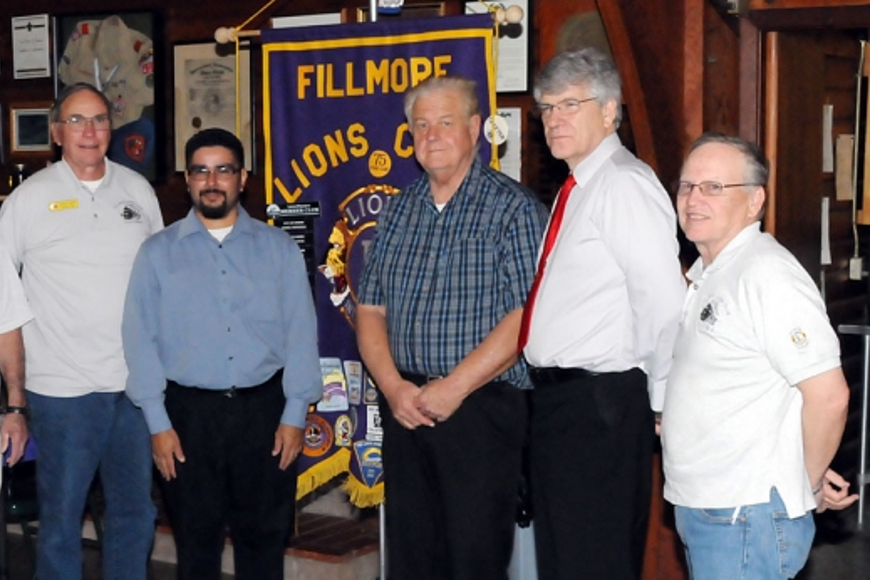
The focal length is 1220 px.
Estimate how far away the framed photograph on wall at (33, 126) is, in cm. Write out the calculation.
Edges: (30, 101), (30, 156)
True size: about 27.4 cm
Size in pixels = 156 - 101 = 55 px
Depth = focal length * true size / size in pixels = 1220 * 27.4 / 55 = 607.8 cm
